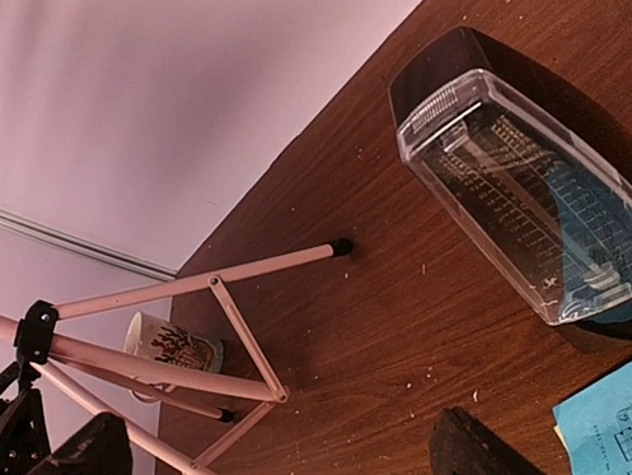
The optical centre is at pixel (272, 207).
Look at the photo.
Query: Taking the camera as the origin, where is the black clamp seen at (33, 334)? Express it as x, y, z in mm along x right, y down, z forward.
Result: (-194, 103, 302)
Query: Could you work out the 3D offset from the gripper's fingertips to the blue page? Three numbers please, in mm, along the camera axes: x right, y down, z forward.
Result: (191, 68, 75)
